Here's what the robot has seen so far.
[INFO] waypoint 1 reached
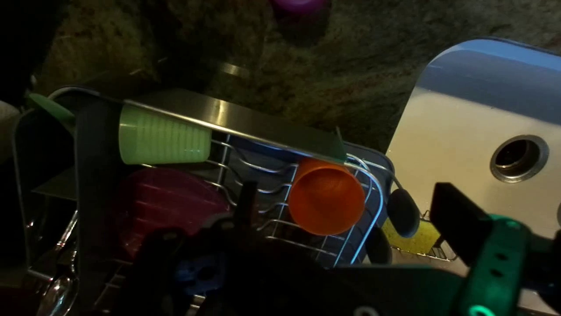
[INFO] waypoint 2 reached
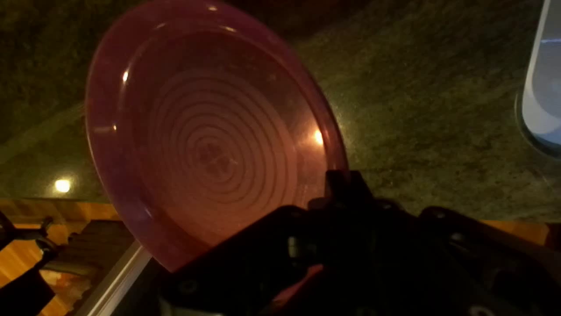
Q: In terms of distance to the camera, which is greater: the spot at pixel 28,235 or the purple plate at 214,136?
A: The spot at pixel 28,235
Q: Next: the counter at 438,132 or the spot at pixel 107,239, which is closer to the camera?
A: The counter at 438,132
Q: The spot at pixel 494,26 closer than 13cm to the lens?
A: No
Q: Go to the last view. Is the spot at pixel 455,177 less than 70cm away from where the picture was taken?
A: Yes
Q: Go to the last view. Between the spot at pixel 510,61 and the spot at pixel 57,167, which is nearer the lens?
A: The spot at pixel 510,61
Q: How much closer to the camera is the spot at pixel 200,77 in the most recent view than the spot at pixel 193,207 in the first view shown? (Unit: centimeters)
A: 24.1cm
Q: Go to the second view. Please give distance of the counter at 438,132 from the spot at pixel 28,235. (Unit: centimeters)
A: 248.4cm
